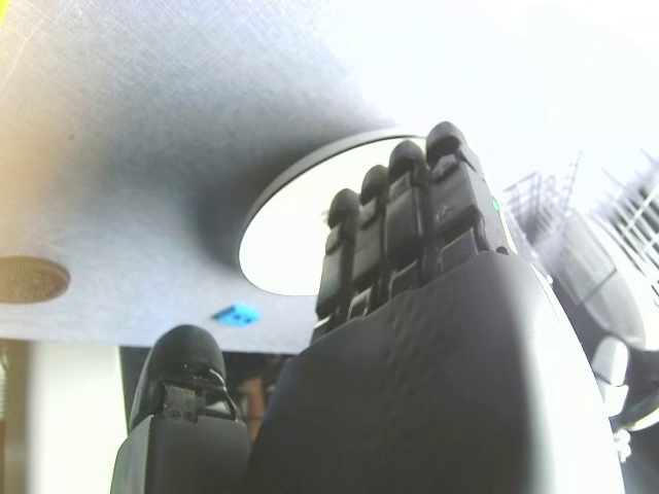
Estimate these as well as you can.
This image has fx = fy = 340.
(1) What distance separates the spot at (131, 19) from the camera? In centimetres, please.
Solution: 12.0 cm
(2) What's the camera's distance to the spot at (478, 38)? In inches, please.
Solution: 7.6 in
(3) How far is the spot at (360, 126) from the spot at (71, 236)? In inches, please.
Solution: 7.1 in
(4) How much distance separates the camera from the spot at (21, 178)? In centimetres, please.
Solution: 15.1 cm
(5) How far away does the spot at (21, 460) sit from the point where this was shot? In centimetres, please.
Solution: 44.2 cm
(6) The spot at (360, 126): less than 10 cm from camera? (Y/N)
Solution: N
